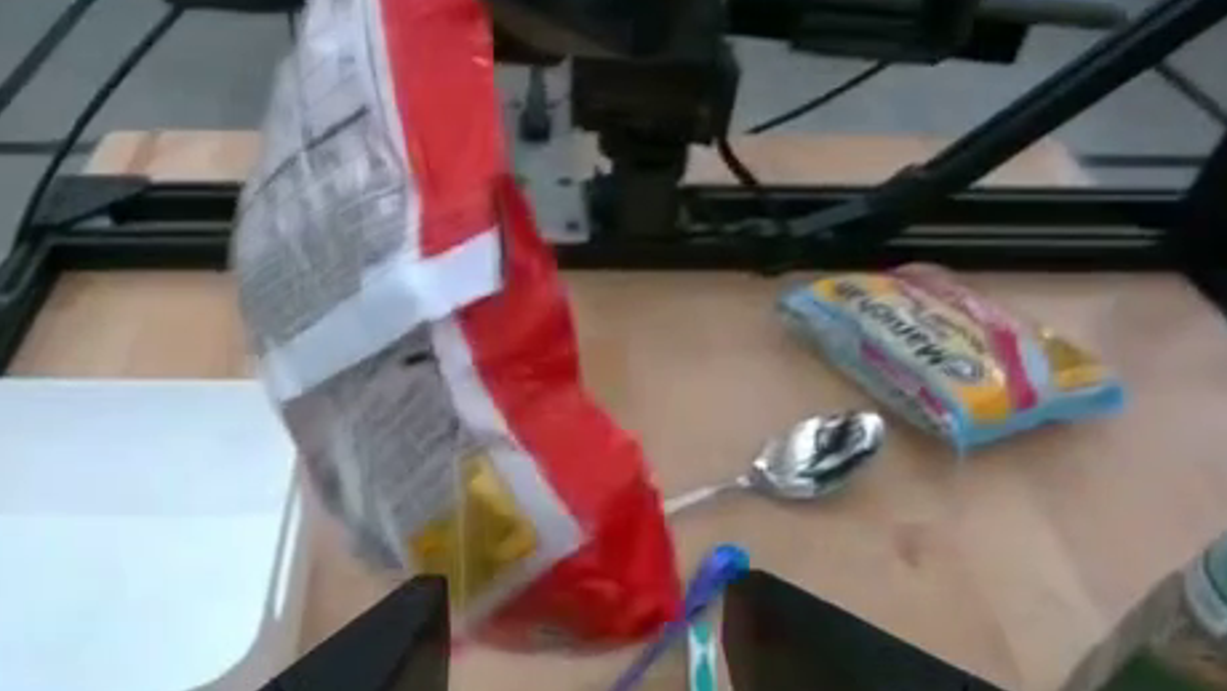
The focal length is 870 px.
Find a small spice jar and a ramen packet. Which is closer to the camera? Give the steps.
Small spice jar: at (1196, 681), depth ≈ 27.1 cm
Ramen packet: at (977, 372), depth ≈ 41.7 cm
Compare the depths: 27.1 < 41.7
Closer to the camera: small spice jar
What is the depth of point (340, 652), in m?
0.081
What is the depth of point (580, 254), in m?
0.534
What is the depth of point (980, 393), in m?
0.411
